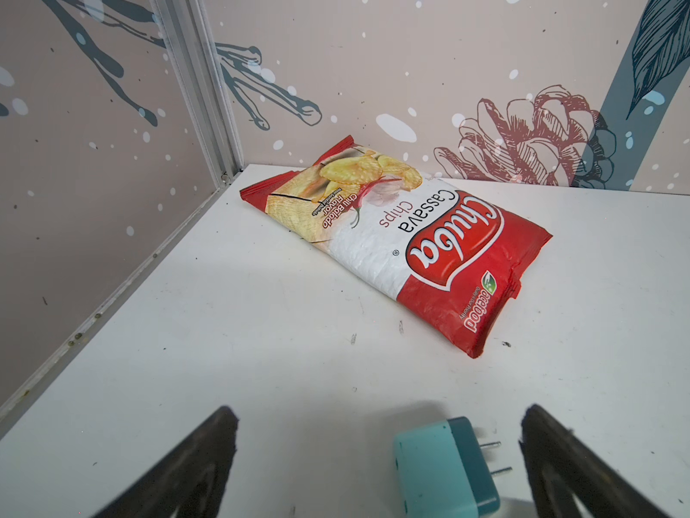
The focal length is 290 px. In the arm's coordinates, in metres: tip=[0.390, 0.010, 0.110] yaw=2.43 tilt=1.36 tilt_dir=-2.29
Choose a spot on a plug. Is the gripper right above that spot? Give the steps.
Plug: pixel (446, 482)
Spot straight below the gripper: (370, 507)
Error right in the image ≈ 0.037 m
Error up in the image ≈ 0.003 m
Image right, in the arm's axes = (cos(yaw), sin(yaw)) = (cos(2.43), sin(2.43)) = (-0.757, 0.653)
Image up, in the arm's axes = (-sin(yaw), cos(yaw)) = (-0.653, -0.757)
Move = error right * image right + error up * image up = 0.037 * (-0.757, 0.653) + 0.003 * (-0.653, -0.757) = (-0.030, 0.022) m
Target = tip + move = (0.390, 0.010) + (-0.030, 0.022) = (0.360, 0.032) m
Length of the move = sqrt((-0.030)^2 + 0.022^2) = 0.037 m
Lined up (within 0.02 m)? 0.037 >= 0.02, so no
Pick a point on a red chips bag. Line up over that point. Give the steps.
Red chips bag: pixel (443, 251)
Spot straight below the gripper: (370, 507)
Error right in the image ≈ 0.062 m
Error up in the image ≈ 0.154 m
Image right, in the arm's axes = (cos(yaw), sin(yaw)) = (cos(2.43), sin(2.43)) = (-0.757, 0.653)
Image up, in the arm's axes = (-sin(yaw), cos(yaw)) = (-0.653, -0.757)
Move = error right * image right + error up * image up = 0.062 * (-0.757, 0.653) + 0.154 * (-0.653, -0.757) = (-0.147, -0.076) m
Target = tip + move = (0.390, 0.010) + (-0.147, -0.076) = (0.243, -0.066) m
Length of the move = sqrt((-0.147)^2 + (-0.076)^2) = 0.165 m
Lined up before moving (within 0.02 m)? 0.165 >= 0.02, so no
